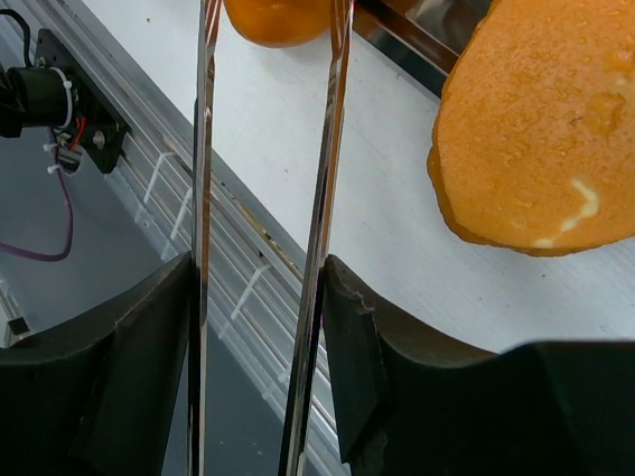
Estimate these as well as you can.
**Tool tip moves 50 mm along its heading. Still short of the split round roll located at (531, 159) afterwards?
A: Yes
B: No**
B

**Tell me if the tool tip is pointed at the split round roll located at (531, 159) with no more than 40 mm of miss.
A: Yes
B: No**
B

